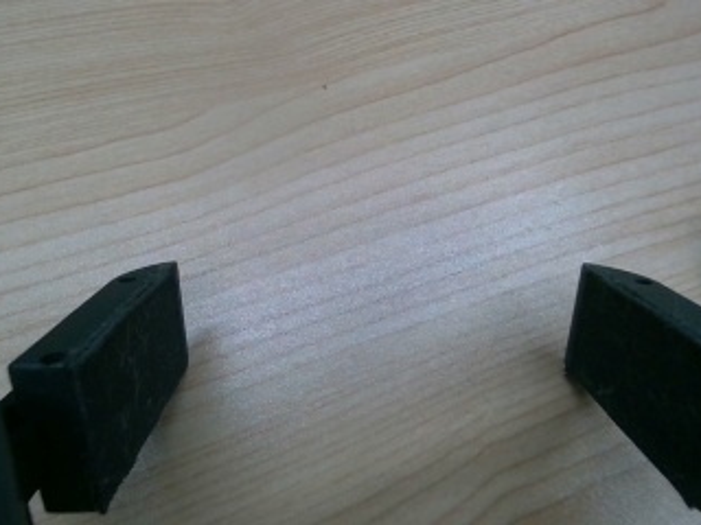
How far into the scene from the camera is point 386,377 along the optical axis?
10.0cm

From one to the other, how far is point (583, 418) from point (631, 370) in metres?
0.029

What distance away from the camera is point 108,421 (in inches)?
2.35

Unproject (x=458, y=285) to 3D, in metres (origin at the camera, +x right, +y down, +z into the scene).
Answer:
(0.025, 0.005, 0.111)

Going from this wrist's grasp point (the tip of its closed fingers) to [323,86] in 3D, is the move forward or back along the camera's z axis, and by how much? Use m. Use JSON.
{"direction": "forward", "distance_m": 0.026}

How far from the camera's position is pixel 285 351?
102 millimetres

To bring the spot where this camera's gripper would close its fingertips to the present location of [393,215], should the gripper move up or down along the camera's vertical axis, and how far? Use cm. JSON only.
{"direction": "up", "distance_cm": 1.9}

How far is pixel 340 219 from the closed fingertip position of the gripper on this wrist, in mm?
20

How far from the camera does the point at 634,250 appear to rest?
4.61 inches

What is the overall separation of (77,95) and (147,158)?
0.034 meters

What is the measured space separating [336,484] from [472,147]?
0.091 metres

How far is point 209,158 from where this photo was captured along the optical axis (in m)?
0.125

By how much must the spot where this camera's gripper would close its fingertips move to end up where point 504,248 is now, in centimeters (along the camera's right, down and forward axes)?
(3.2, -1.1, 0.2)

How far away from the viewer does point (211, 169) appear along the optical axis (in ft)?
0.406

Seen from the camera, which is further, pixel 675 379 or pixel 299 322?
pixel 299 322

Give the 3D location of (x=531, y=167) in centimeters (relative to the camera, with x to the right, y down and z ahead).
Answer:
(4.8, -2.5, 12.8)

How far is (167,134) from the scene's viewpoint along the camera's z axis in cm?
12.9

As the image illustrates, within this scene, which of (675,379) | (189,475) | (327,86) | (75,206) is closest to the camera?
(675,379)

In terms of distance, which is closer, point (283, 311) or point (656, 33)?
point (283, 311)

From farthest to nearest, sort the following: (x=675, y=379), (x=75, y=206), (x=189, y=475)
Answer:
(x=75, y=206) > (x=189, y=475) > (x=675, y=379)

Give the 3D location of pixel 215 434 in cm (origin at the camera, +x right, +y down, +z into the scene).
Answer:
(-2.7, 3.4, 9.3)

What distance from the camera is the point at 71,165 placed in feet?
0.403

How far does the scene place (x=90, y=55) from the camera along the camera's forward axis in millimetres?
143

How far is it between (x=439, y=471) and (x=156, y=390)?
55mm

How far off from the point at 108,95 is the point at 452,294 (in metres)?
0.112

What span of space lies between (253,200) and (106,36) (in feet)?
0.270
